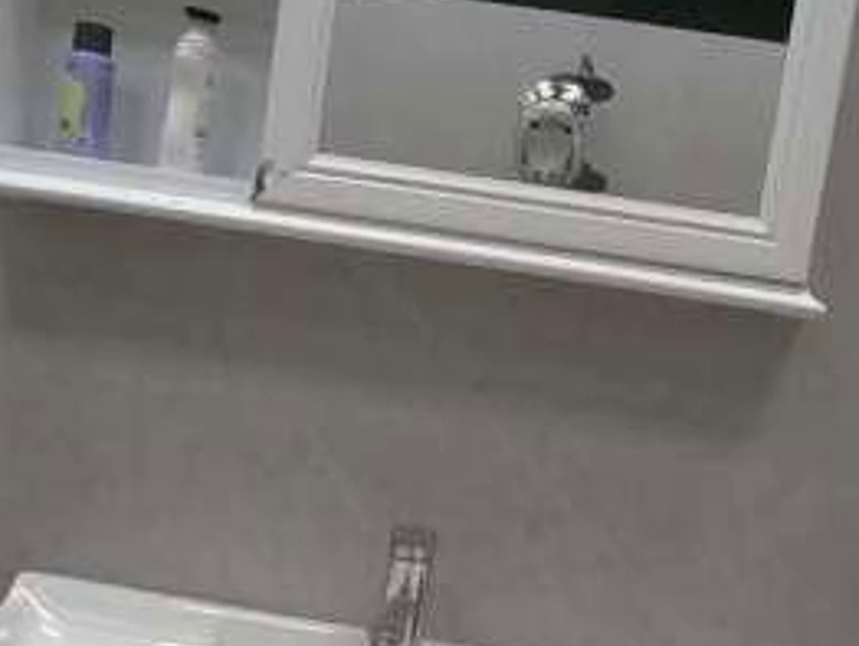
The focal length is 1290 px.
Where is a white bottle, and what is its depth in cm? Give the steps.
Position in the image: (195, 70)
Endpoints: (182, 168), (202, 9)
Size in the image = sqrt((202 - 182)**2 + (168 - 9)**2) = 160 px
Real size ~ 13.4 cm
Distance = focal length * real size / size in the image = 1290 * 13.4 / 160 = 108.0 cm
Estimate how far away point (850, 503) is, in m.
1.13
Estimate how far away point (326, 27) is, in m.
1.03
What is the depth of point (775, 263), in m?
1.01
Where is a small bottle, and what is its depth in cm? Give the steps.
Position in the image: (93, 77)
Endpoints: (82, 152), (90, 21)
Size in the image = sqrt((90 - 82)**2 + (152 - 21)**2) = 131 px
Real size ~ 11.2 cm
Distance = focal length * real size / size in the image = 1290 * 11.2 / 131 = 110.3 cm
